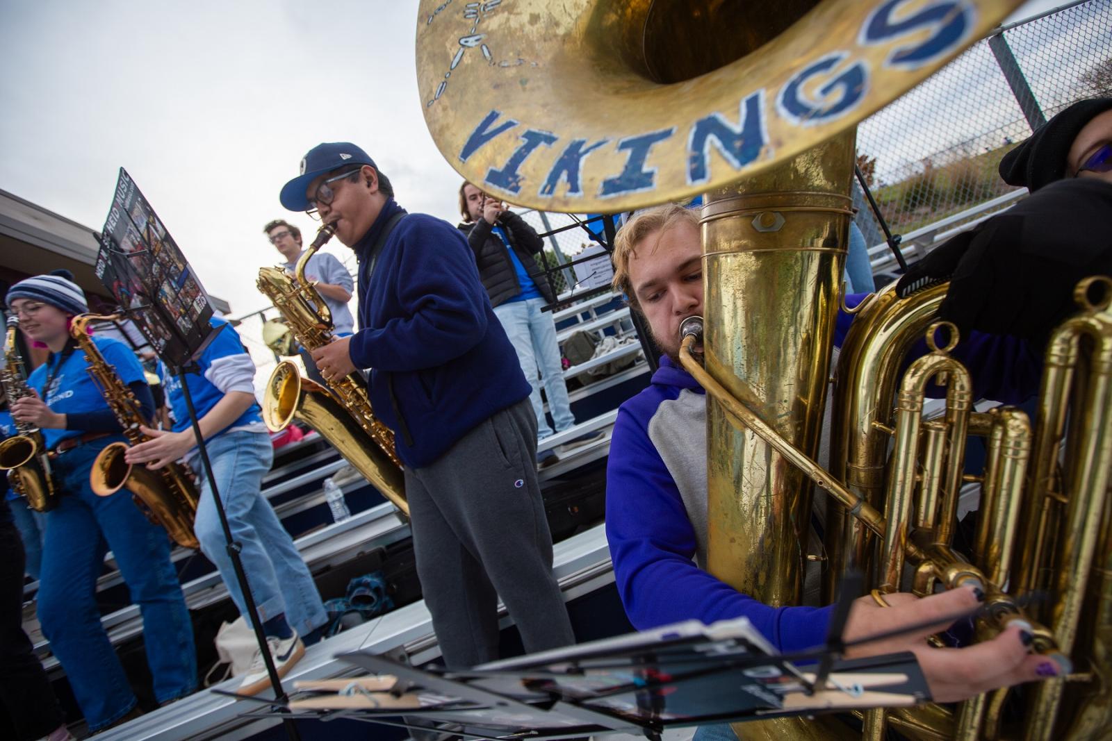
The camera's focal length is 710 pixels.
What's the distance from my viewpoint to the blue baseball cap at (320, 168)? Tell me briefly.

5.7 ft from the camera.

